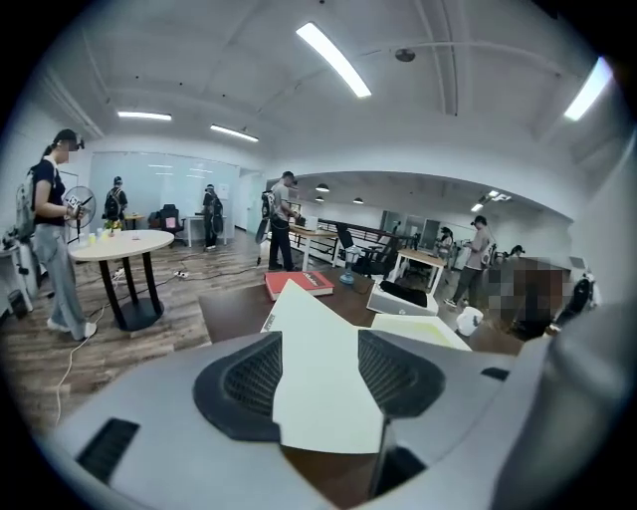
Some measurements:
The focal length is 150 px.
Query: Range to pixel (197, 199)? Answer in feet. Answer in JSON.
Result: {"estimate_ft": 10.7}
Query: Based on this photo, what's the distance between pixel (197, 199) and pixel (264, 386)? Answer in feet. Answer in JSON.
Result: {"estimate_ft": 15.9}
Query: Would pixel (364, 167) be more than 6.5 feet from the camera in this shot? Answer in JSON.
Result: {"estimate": true}
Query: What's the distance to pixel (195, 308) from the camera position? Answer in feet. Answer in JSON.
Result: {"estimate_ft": 4.1}
